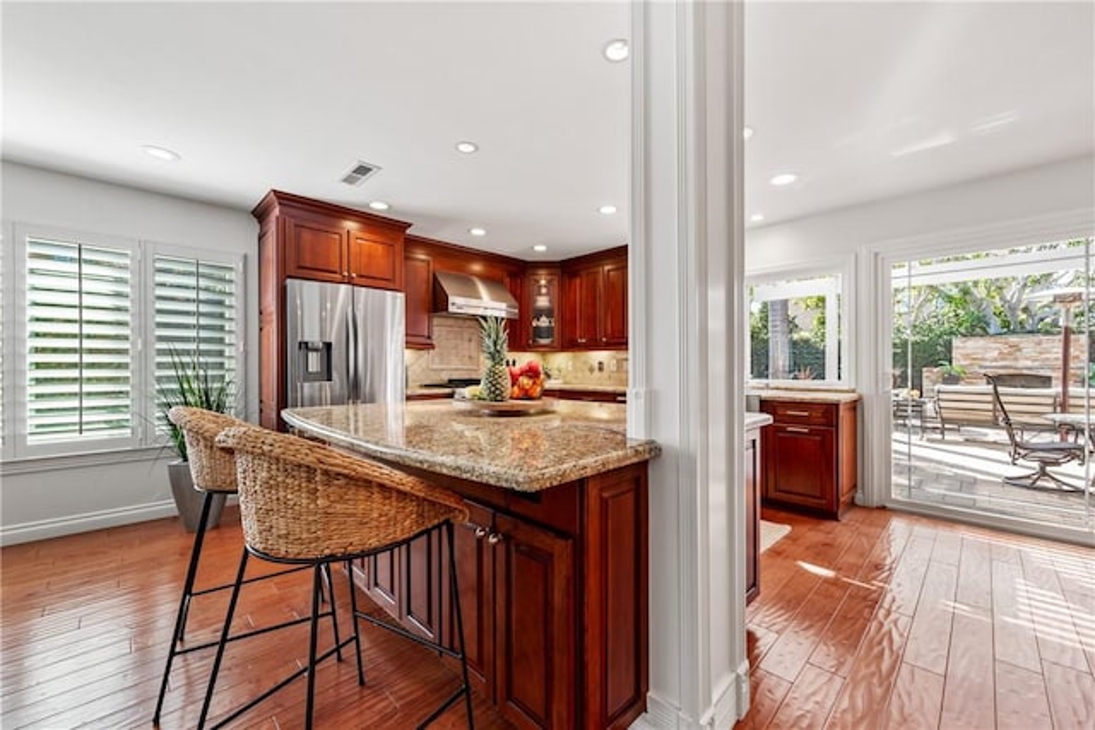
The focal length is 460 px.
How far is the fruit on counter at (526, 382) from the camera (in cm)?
205.9
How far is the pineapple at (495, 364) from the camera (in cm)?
196.4
